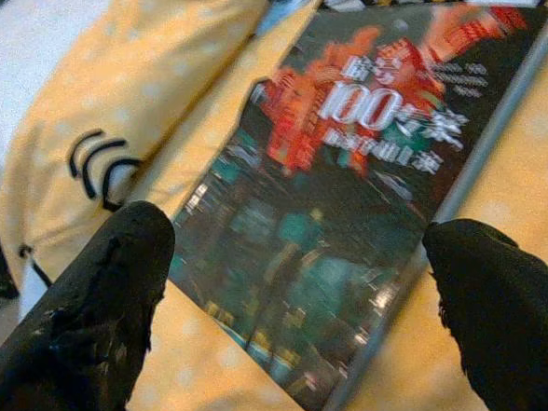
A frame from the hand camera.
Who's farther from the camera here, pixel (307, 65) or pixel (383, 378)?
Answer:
pixel (307, 65)
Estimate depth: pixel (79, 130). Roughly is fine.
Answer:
approximately 25 cm
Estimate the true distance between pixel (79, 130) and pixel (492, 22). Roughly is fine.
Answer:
approximately 25 cm
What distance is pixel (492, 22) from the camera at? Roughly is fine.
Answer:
approximately 18 cm
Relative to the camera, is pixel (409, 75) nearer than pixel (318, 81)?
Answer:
yes
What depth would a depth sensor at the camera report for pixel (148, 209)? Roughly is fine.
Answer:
approximately 9 cm
